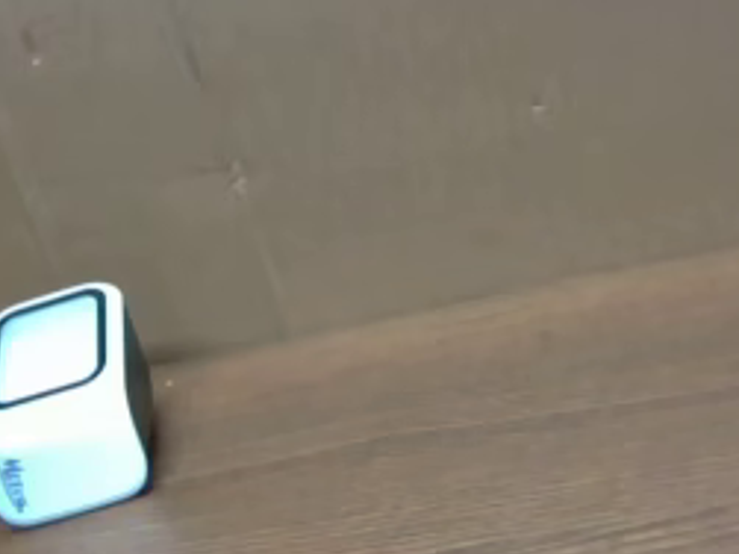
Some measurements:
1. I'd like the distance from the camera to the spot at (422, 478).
Looks like 0.458 m.
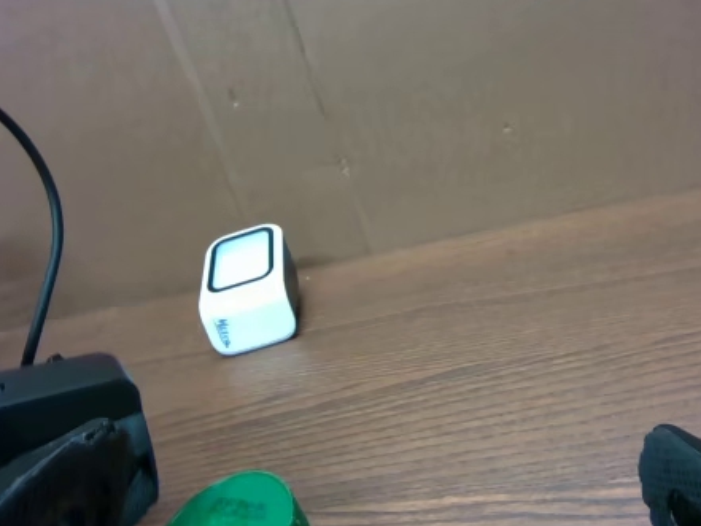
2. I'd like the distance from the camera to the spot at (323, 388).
Looks like 0.439 m.
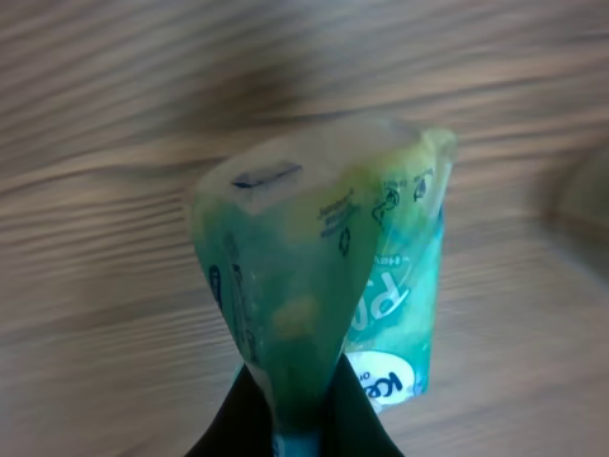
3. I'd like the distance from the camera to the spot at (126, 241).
Looks like 0.187 m.
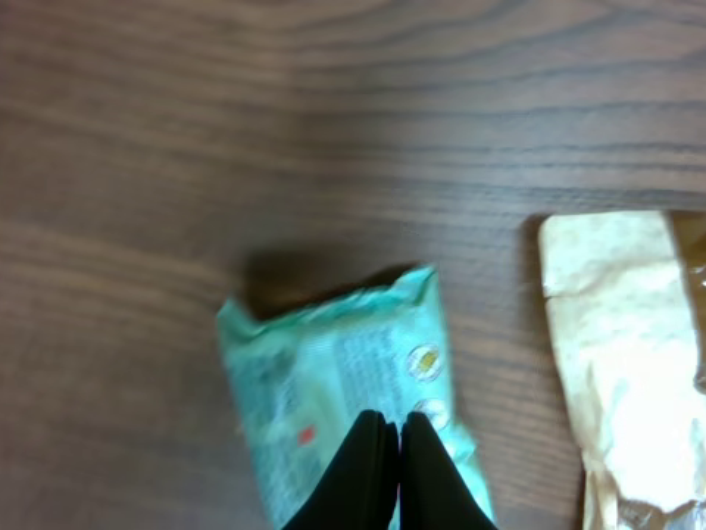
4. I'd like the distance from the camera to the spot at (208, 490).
Looks like 0.195 m.
